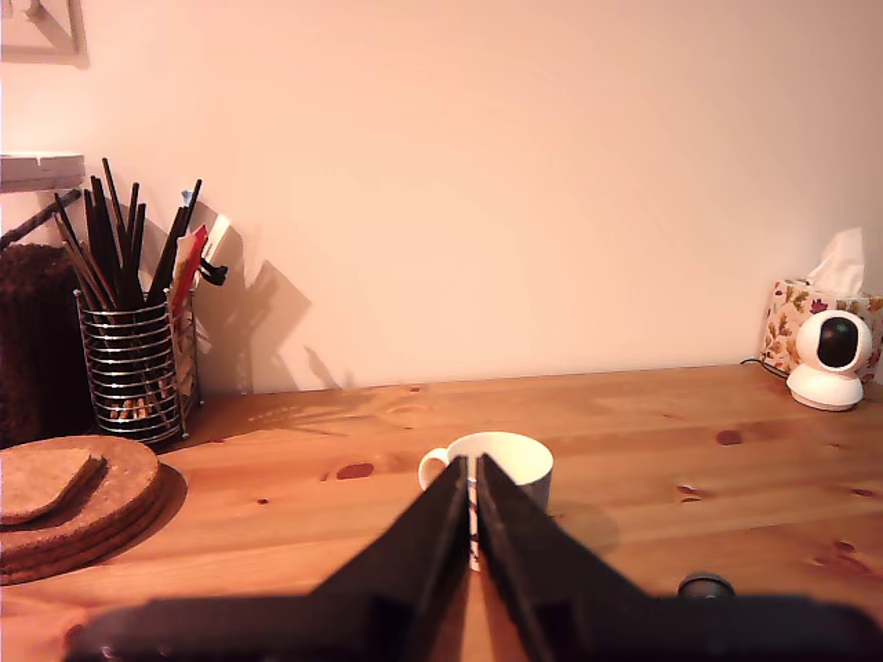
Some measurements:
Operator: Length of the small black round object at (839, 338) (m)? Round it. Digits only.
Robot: 0.05
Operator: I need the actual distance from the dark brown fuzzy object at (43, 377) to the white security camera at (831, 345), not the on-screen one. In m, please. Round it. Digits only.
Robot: 0.81
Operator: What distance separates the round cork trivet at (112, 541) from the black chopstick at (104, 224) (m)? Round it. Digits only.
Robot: 0.27
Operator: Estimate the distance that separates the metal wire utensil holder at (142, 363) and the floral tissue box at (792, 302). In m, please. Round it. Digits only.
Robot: 0.76
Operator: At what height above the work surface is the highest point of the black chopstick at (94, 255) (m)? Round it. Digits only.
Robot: 0.24
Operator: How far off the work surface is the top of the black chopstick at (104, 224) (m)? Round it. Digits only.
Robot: 0.25
